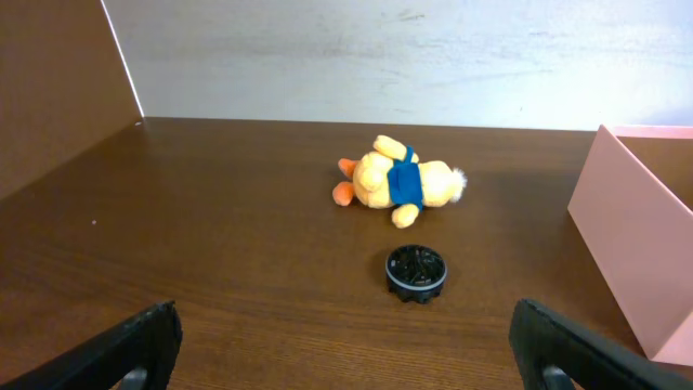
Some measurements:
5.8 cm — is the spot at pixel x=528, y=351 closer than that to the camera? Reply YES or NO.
NO
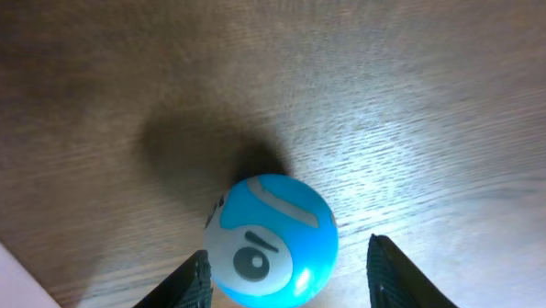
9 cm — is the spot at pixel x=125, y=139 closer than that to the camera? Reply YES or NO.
NO
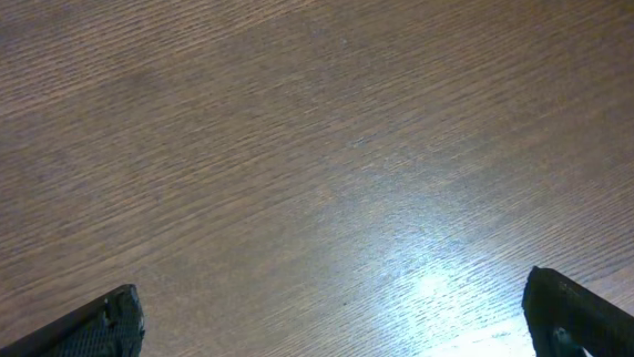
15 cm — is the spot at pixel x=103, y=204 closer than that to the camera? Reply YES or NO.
NO
